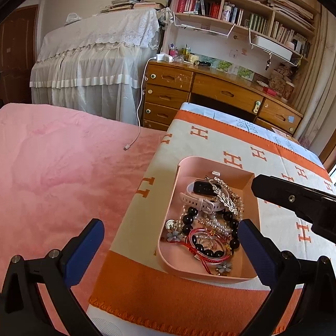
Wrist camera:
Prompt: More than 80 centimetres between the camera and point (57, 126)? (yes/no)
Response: No.

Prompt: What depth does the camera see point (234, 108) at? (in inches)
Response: 39.7 inches or so.

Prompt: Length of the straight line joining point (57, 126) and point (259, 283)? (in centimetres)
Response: Looks like 84.3 centimetres.

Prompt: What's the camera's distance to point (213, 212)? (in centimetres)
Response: 21.2 centimetres or so.

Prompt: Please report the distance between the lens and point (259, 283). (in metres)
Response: I'd estimate 0.155 metres.

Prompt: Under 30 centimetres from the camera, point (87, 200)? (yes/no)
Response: No.

